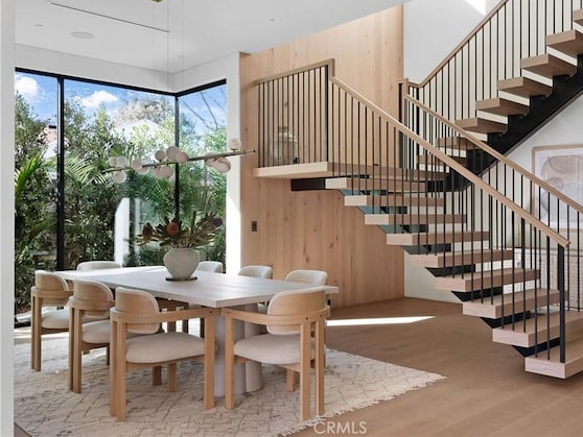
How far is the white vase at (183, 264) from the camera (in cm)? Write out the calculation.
Edges: (163, 261), (199, 261)
True size ≈ 28.8 cm
Size in pixels = 199 - 163 = 36 px
Focal length ≈ 560 px
Depth = focal length · true size / size in pixels = 560 · 28.8 / 36 = 448.0 cm
